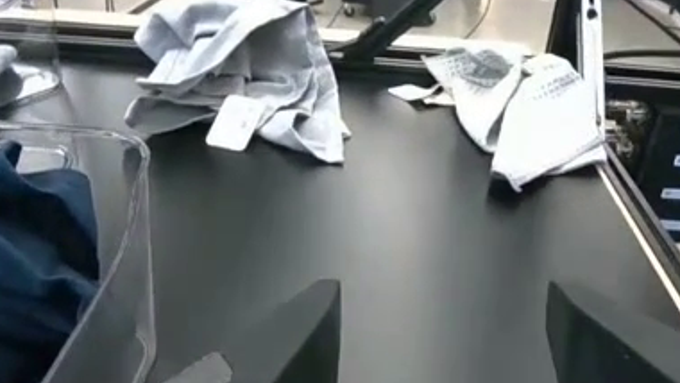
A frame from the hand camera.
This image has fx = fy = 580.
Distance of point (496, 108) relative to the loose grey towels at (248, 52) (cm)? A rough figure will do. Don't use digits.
Twenty-three centimetres.

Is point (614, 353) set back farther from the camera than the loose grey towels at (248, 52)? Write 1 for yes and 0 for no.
0

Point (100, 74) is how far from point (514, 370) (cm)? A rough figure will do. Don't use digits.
Forty-nine centimetres.

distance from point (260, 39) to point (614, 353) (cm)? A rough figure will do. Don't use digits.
Fifty-one centimetres.

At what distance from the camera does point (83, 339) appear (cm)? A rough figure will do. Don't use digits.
Twenty centimetres.

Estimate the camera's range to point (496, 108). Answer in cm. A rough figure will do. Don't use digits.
Fifty-one centimetres.

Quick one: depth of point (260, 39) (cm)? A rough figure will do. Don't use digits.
Fifty-four centimetres.

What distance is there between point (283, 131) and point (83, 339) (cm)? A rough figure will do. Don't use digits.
Thirty centimetres.

